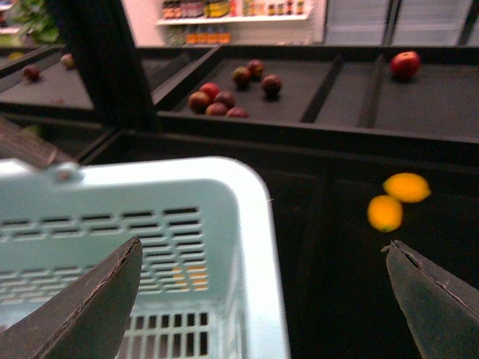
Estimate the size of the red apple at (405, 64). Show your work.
Actual size ≈ 9.7 cm
Opposite edges: (396, 55), (414, 73)
Apparent size = √((414 - 396)² + (73 - 55)²) = 25 px
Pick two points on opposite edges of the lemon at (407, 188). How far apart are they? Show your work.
Actual size ≈ 6.9 cm
Opposite edges: (407, 173), (407, 202)
Apparent size = 202 - 173 = 29 px
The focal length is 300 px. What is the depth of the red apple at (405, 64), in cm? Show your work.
Distance from the camera = focal length · actual size / apparent size = 300 · 9.7 / 25 = 116.4 cm
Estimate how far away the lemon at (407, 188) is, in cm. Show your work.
Distance from the camera = focal length · actual size / apparent size = 300 · 6.9 / 29 = 71.4 cm
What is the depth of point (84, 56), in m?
0.841
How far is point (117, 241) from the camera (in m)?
0.235
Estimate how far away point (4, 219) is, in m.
0.210
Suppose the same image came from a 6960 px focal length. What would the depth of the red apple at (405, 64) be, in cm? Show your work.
Distance from the camera = focal length · actual size / apparent size = 6960 · 9.7 / 25 = 2700.5 cm
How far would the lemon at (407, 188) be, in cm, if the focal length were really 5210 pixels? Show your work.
Distance from the camera = focal length · actual size / apparent size = 5210 · 6.9 / 29 = 1239.6 cm
